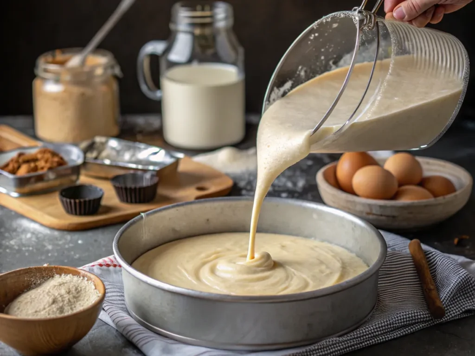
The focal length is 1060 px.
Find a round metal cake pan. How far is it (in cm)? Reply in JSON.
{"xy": [253, 309], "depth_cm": 89.3}
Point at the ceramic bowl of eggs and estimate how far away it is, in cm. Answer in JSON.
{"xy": [394, 189], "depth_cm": 116.2}
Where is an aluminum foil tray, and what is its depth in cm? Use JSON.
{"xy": [125, 158], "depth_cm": 136.9}
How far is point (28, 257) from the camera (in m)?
1.127
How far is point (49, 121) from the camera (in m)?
1.488
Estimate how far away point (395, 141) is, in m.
0.997
